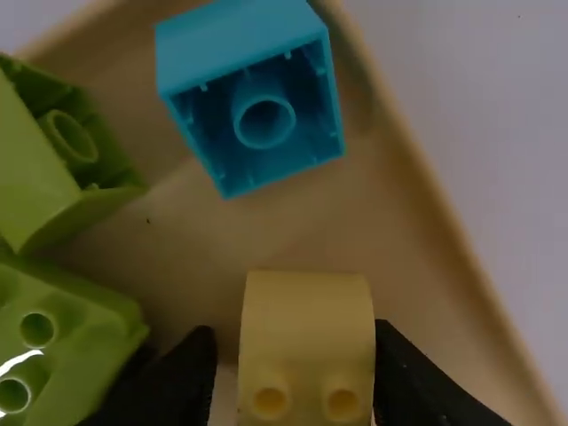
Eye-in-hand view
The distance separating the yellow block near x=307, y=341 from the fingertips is 1.3 centimetres.
